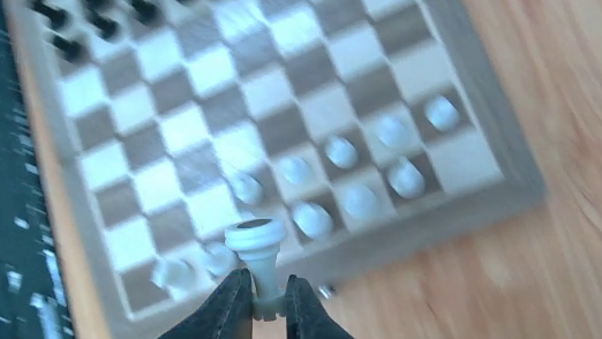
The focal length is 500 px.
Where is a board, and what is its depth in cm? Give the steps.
Location: (278, 65)
Endpoints: (64, 174), (475, 32)
Span in pixels = sqrt((475 - 64)**2 + (174 - 32)**2) = 435 px
True span ~ 28.7 cm
Distance = focal length * true span / span in pixels = 500 * 28.7 / 435 = 33.0 cm
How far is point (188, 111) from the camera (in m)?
0.332
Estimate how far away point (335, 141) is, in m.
0.309
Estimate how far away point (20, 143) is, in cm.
39.0
